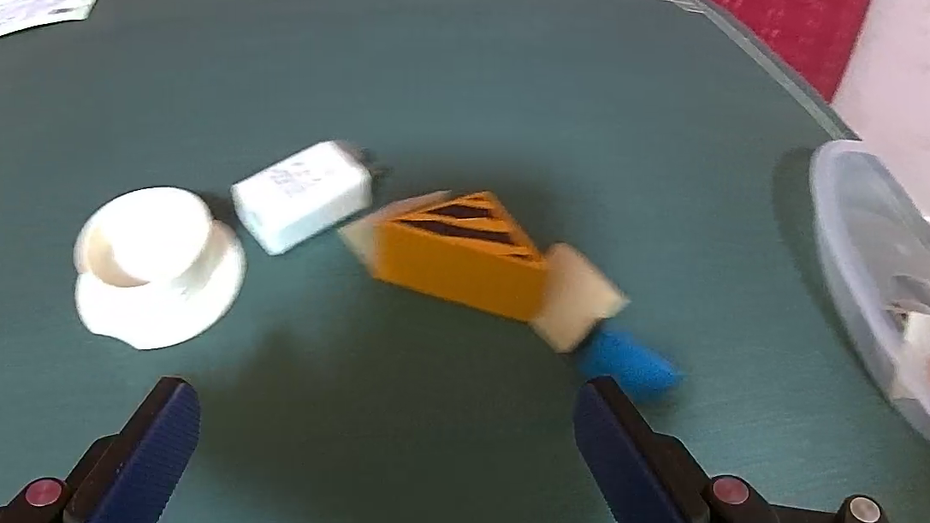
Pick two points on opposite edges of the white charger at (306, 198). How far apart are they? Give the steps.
True size ~ 3.3 cm
Endpoints: (286, 158), (323, 233)
Apparent size = sqrt((323 - 286)**2 + (233 - 158)**2) = 84 px
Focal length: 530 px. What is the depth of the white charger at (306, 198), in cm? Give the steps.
Depth = focal length * true size / apparent size = 530 * 3.3 / 84 = 20.8 cm
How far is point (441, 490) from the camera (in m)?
0.142
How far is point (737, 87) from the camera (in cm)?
32.9
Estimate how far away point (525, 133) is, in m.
0.262
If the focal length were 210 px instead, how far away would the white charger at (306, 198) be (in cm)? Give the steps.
Depth = focal length * true size / apparent size = 210 * 3.3 / 84 = 8.2 cm
